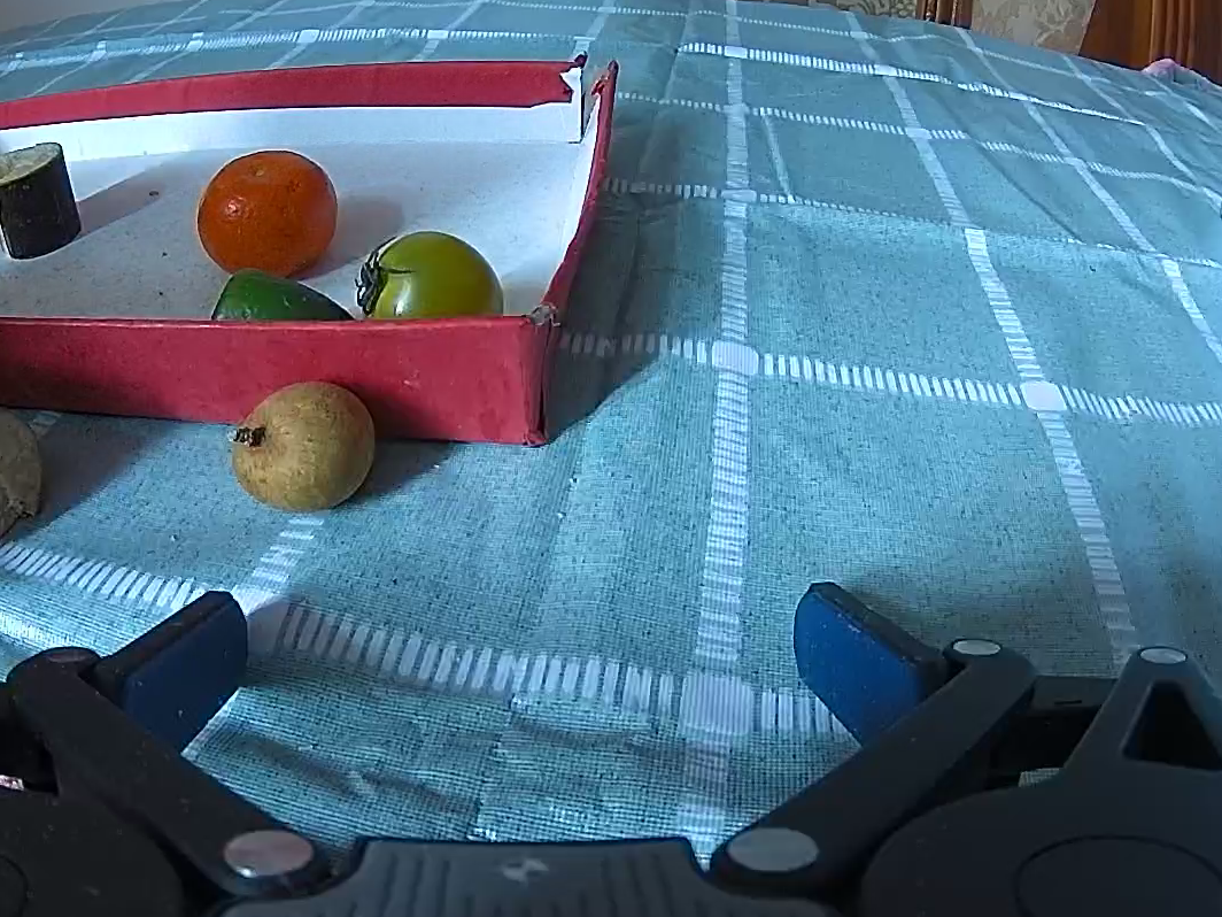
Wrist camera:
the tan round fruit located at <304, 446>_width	1.2 inches.
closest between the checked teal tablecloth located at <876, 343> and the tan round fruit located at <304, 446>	The tan round fruit.
